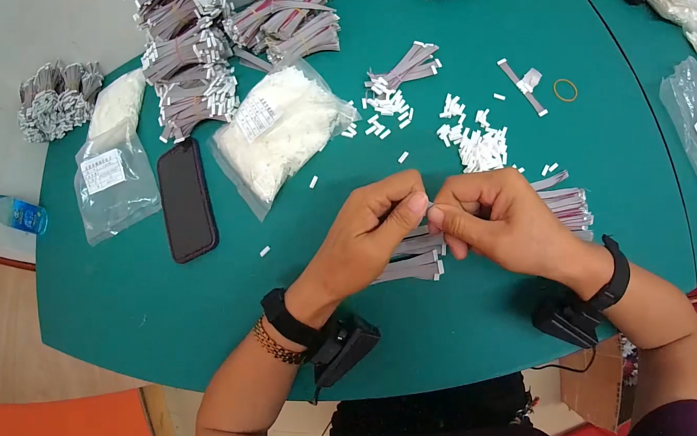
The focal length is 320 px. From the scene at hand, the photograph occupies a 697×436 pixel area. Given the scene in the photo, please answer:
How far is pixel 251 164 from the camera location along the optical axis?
33.2 centimetres

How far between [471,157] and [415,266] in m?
0.128

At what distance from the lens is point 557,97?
0.307 meters

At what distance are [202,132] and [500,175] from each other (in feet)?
1.224

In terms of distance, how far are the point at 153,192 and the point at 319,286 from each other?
320 millimetres

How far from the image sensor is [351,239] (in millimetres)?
220

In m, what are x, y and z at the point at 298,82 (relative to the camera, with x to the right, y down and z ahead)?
(-0.063, -0.162, 0.358)

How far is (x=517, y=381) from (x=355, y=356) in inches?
13.40

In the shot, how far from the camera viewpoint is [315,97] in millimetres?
353

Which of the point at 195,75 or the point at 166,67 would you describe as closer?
the point at 166,67

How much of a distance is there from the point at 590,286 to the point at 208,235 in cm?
39.4

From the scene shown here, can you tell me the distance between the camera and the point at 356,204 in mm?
231

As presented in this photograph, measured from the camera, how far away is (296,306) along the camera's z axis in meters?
0.243

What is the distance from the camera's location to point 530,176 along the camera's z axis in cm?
30.0

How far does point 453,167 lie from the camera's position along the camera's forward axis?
323 mm

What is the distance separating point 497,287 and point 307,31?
0.374 m

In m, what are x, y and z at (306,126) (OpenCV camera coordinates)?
(-0.048, -0.102, 0.350)

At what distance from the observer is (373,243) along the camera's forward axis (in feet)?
0.705

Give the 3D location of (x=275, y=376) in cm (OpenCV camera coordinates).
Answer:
(-6.7, 14.2, 25.4)
